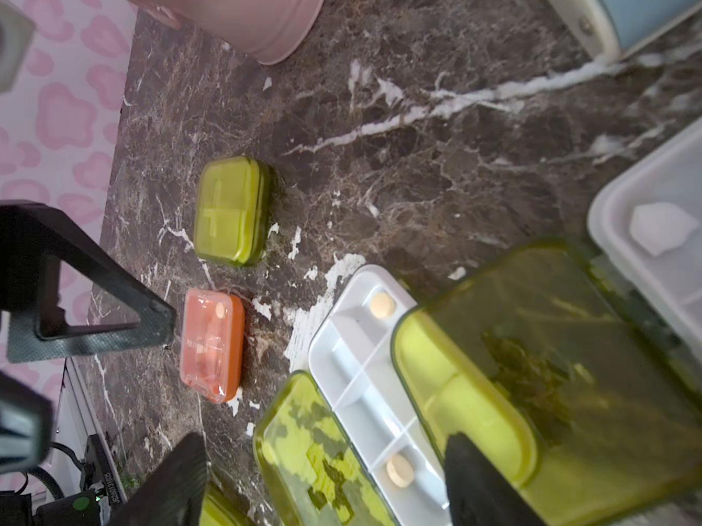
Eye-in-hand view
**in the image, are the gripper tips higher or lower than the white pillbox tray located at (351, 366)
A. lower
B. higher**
A

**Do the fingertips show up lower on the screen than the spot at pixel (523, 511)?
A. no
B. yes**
A

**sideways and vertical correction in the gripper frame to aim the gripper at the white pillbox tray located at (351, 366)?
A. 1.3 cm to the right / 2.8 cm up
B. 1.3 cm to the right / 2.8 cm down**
B

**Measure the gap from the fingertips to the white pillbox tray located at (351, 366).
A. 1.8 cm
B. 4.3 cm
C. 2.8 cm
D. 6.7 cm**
D

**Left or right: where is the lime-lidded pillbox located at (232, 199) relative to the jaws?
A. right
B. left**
B

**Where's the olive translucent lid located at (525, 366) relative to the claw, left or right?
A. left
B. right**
B

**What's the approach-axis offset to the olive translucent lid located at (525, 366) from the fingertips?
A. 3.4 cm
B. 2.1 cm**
A

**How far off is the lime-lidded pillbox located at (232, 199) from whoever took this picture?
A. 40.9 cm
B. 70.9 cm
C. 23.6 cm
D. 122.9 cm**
C

